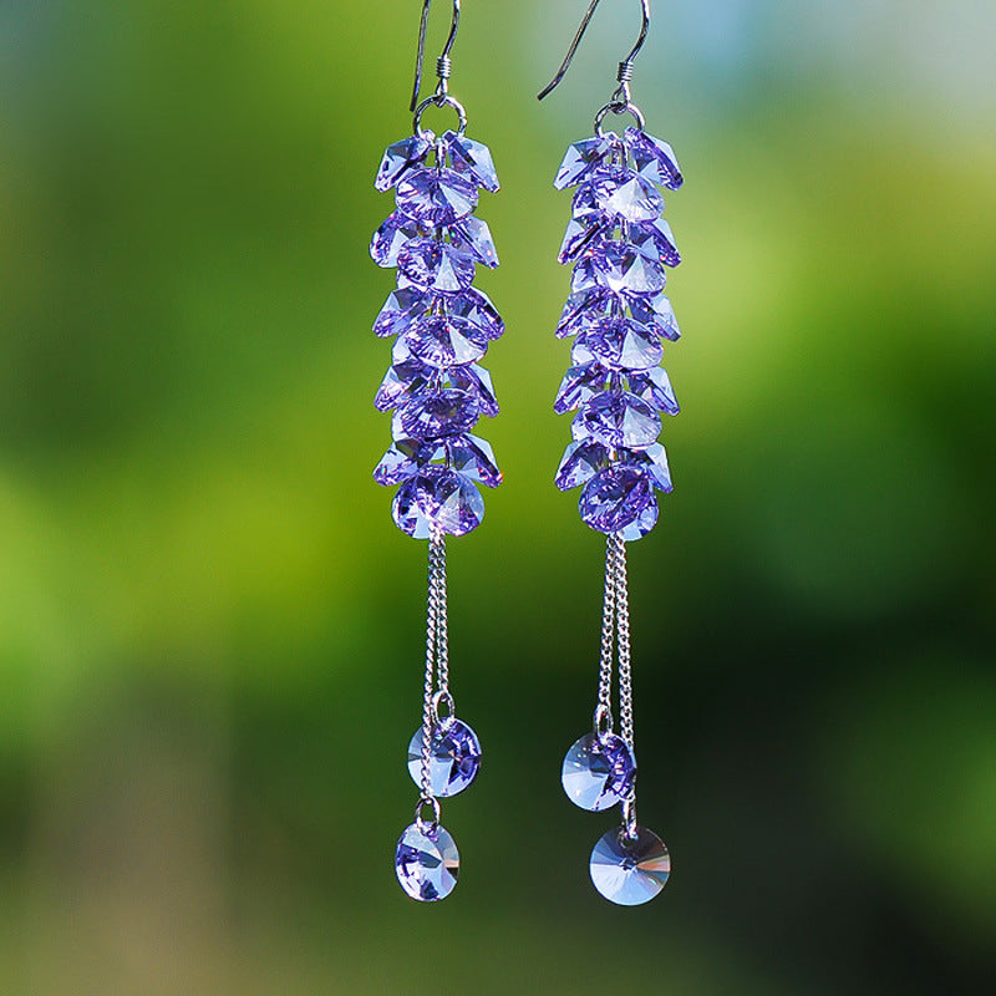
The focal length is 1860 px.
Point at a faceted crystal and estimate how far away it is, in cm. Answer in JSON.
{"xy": [443, 341], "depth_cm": 18.2}
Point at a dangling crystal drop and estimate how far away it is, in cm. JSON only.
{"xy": [630, 867], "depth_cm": 19.5}
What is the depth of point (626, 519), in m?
0.19
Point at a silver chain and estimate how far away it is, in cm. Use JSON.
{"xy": [623, 636], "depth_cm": 19.3}
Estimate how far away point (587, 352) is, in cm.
18.5
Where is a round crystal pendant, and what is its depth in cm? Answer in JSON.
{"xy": [427, 862], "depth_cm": 19.0}
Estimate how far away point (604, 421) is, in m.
0.18
